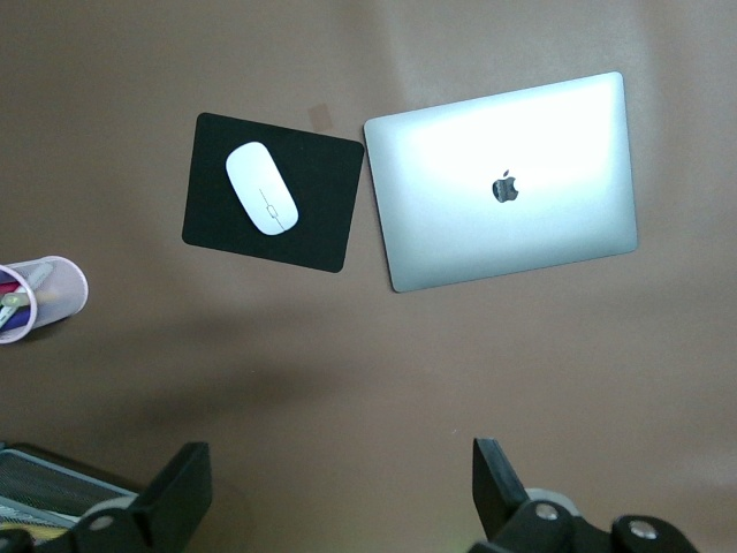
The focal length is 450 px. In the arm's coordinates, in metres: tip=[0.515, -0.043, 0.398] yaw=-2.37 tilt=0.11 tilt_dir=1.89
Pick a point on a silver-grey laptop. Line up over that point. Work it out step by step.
Silver-grey laptop: at (513, 181)
Where the gripper would land: (378, 272)
Error right in the image ≈ 0.160 m
Error up in the image ≈ 0.108 m
Image right, in the arm's axes = (cos(yaw), sin(yaw)) = (cos(-2.37), sin(-2.37)) = (-0.717, -0.697)
Image up, in the arm's axes = (-sin(yaw), cos(yaw)) = (0.697, -0.717)
Move = error right × image right + error up × image up = 0.160 × (-0.717, -0.697) + 0.108 × (0.697, -0.717) = (-0.039, -0.189) m
New position = tip + move = (0.515, -0.043) + (-0.039, -0.189) = (0.476, -0.232) m
Length of the move = √((-0.039)² + (-0.189)²) = 0.193 m
Lined up already (within 0.02 m)? 0.193 ≥ 0.02, so no
